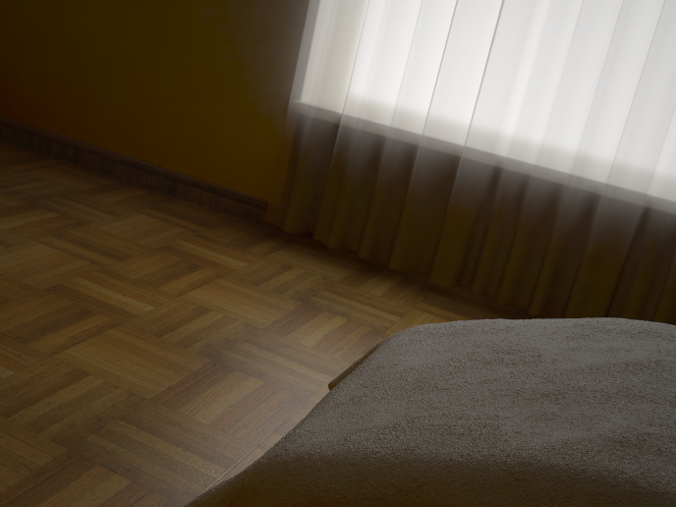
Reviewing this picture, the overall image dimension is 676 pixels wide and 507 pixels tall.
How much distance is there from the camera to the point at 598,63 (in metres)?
2.54

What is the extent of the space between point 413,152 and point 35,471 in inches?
65.8

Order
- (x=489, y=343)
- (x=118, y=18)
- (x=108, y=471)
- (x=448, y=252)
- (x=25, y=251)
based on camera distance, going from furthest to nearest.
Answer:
(x=118, y=18), (x=448, y=252), (x=25, y=251), (x=108, y=471), (x=489, y=343)

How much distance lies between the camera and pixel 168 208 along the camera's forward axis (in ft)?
10.2

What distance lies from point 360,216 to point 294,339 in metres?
0.76

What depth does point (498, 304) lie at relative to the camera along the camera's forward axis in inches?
113

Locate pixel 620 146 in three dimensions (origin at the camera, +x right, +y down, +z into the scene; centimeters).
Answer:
(80, -31, 252)

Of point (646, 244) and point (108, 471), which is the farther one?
point (646, 244)

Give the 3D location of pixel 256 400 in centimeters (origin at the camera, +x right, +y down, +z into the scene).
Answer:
(-18, 32, 191)

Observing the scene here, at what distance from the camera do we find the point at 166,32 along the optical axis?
3134 millimetres

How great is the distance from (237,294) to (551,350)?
1350 millimetres

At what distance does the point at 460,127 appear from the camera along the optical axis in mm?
2738

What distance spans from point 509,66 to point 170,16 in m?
1.27

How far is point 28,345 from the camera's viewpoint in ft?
6.30

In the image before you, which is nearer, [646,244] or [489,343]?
[489,343]

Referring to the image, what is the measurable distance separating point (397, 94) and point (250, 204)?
712 millimetres

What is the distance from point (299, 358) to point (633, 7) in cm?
135

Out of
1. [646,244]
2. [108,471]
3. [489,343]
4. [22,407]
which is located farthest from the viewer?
[646,244]

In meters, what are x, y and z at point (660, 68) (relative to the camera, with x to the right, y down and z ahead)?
(0.89, -0.52, 2.45)

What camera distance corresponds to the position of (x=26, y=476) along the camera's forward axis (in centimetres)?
148

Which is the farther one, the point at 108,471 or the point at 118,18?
the point at 118,18

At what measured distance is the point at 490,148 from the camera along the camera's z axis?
2.68 m

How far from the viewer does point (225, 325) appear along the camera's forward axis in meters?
2.25
